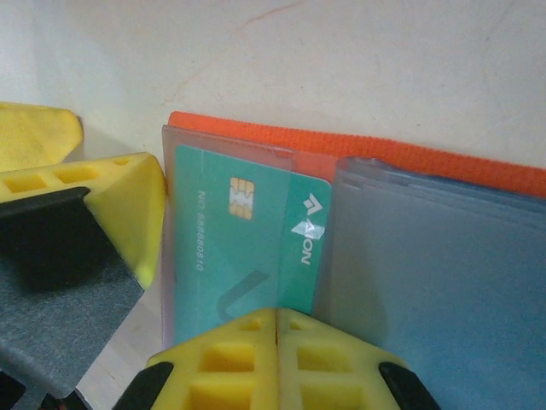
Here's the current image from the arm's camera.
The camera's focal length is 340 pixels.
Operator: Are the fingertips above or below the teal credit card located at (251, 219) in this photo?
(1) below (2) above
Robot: (1)
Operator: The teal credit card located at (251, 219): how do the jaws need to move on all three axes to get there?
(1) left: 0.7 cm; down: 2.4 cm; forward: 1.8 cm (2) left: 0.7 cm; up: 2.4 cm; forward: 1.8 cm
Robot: (2)
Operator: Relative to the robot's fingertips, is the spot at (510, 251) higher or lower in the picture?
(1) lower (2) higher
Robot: (2)
